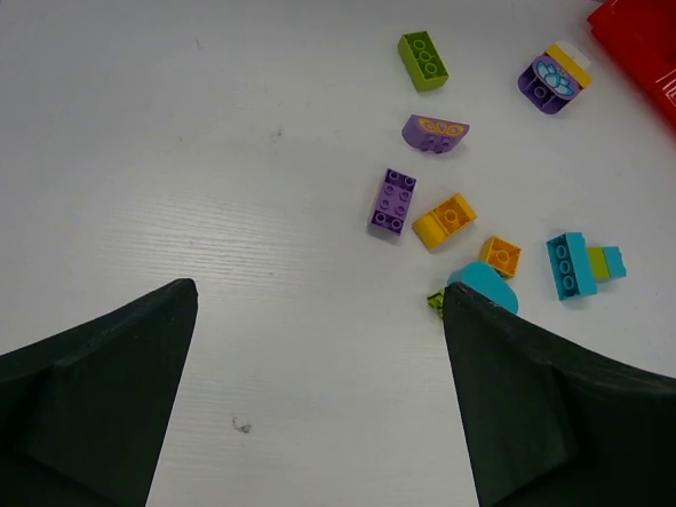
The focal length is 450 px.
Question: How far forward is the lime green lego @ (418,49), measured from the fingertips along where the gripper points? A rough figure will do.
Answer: 39 cm.

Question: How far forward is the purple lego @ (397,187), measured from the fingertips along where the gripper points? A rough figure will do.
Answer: 23 cm.

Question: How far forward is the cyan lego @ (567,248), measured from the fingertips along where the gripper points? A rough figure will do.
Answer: 19 cm.

